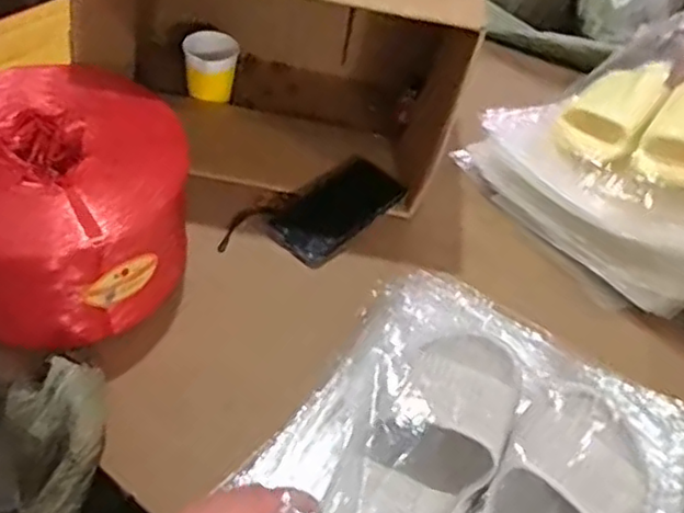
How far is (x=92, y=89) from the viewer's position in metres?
0.743

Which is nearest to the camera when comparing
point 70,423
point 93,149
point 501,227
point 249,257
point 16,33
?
point 70,423

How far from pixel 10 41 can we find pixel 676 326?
3.260ft

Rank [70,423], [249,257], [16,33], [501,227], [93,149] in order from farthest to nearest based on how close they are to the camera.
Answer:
[16,33] → [501,227] → [249,257] → [93,149] → [70,423]

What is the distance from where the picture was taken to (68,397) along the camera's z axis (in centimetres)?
55.5

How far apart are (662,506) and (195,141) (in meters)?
0.614

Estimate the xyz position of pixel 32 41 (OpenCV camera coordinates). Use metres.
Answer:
(-0.481, -0.335, 1.080)

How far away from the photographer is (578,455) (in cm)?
56.0

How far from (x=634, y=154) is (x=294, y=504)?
60.5 centimetres

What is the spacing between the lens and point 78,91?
2.406ft

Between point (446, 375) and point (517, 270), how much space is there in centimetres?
27.5

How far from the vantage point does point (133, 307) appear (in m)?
0.667

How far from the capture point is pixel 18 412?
1.901 ft

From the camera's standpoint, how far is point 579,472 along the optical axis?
1.837 ft

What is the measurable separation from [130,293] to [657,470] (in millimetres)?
479

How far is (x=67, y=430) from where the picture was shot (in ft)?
1.840

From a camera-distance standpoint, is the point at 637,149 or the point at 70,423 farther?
the point at 637,149

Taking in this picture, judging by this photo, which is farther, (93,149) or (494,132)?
(494,132)

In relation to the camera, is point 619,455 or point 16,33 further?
point 16,33

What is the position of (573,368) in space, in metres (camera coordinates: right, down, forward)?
(0.223, 0.109, 0.712)

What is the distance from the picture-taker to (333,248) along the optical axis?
0.793 metres

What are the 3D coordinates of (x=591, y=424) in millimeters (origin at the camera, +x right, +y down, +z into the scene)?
(199, 136, 592)

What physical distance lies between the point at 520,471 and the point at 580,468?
0.164ft
